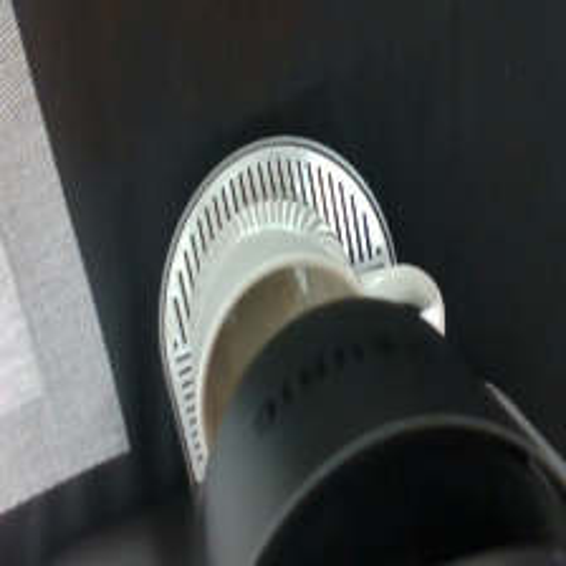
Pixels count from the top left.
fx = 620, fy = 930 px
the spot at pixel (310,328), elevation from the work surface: 8.2 inches.
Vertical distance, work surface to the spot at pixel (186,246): 0.9 inches.
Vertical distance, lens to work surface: 15.2 inches.
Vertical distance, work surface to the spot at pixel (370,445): 10.0 inches.
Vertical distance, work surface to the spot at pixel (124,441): 0.0 inches.
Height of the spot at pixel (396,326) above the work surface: 8.6 inches.
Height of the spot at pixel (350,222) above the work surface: 0.9 inches.
